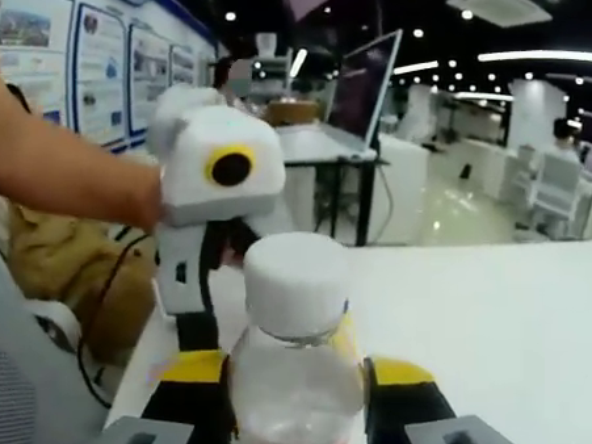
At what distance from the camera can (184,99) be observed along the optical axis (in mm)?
152

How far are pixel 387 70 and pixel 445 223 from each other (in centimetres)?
252.8

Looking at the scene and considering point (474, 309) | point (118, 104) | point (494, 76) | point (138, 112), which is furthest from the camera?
point (494, 76)

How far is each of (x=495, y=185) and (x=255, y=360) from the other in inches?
167.65

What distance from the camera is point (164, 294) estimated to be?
0.141m

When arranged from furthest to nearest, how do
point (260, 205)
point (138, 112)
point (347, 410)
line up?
1. point (138, 112)
2. point (260, 205)
3. point (347, 410)

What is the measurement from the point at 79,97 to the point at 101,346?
166.4 cm

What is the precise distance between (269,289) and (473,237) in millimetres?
2760

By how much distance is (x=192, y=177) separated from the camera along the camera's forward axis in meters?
0.145

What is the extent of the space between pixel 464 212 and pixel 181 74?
3.928 metres

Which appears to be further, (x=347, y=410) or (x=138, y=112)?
(x=138, y=112)

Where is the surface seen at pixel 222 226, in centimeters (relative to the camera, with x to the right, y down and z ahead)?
(-5.1, 0.3, 18.9)

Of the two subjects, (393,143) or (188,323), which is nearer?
(188,323)

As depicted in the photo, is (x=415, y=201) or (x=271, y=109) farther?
(x=415, y=201)

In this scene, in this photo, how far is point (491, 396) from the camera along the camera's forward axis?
180 mm

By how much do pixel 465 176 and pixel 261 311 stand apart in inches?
189.63

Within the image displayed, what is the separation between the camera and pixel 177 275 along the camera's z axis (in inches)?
5.92

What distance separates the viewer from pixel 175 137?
0.144 metres

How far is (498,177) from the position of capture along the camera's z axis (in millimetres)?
3144

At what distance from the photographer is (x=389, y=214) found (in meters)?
1.902

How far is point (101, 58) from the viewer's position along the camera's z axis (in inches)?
55.44

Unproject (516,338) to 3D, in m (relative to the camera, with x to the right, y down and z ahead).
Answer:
(0.276, 0.140, 0.243)

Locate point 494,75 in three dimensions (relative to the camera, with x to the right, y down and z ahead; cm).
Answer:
(356.9, -271.9, 358.4)
